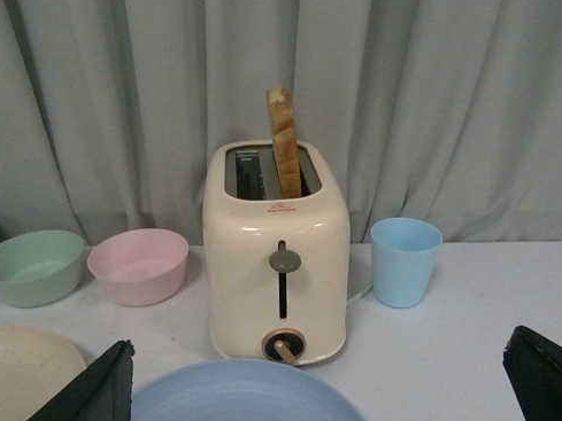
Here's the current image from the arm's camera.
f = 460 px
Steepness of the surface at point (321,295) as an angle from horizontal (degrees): 89 degrees
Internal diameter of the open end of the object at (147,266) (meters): 0.109 m
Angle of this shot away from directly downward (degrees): 63 degrees
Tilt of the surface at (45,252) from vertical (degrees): 30 degrees
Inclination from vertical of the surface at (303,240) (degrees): 23 degrees
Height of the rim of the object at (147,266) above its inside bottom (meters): 0.039 m
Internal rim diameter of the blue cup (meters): 0.071 m
